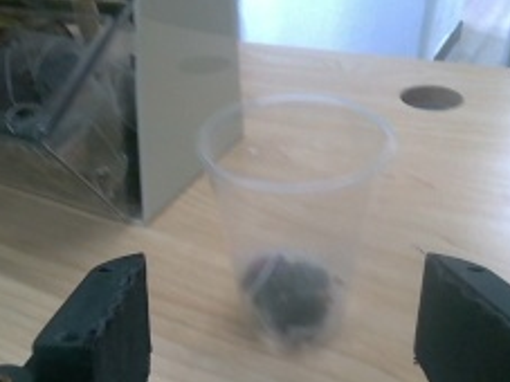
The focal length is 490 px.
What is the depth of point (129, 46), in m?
0.250
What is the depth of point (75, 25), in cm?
33.1
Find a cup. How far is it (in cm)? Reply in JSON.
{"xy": [297, 149], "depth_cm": 21.1}
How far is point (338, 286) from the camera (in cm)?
19.3
